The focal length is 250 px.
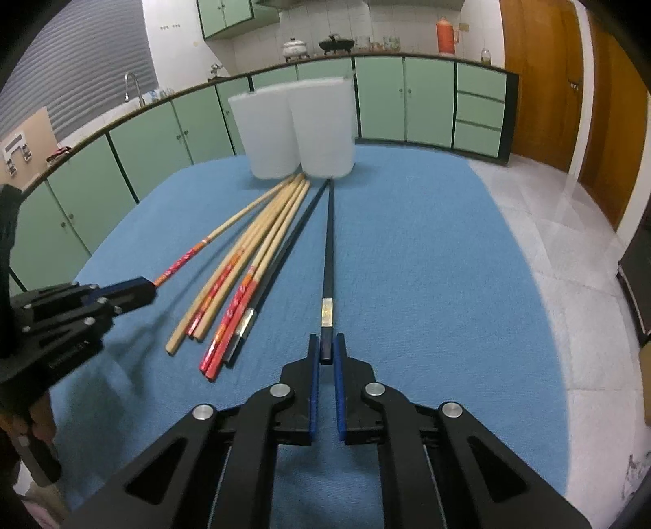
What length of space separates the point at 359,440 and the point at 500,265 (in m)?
0.176

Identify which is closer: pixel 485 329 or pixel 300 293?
pixel 485 329

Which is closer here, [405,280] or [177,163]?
[405,280]

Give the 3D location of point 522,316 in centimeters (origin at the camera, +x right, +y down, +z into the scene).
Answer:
(13.6, 2.7, 13.2)

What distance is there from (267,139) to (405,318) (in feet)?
0.852

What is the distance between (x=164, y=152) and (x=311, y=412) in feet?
5.670

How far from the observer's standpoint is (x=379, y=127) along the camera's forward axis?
5.492 ft

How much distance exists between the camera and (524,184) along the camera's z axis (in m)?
1.257

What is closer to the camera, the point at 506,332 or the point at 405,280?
the point at 506,332

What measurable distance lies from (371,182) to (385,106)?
68.93 inches

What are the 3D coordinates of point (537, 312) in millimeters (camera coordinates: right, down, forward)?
(153, 25, 131)

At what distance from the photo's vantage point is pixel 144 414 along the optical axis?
0.114m

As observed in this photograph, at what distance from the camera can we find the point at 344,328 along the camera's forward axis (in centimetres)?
14.9

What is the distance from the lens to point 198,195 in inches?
12.81

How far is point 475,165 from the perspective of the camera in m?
1.459

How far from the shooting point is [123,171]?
38.69 inches

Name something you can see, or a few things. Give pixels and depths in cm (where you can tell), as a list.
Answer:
- black chopstick [328,252]: 18.5 cm
- containers [324,126]: 24.3 cm
- tiled floor [570,252]

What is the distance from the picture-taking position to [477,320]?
0.453 ft
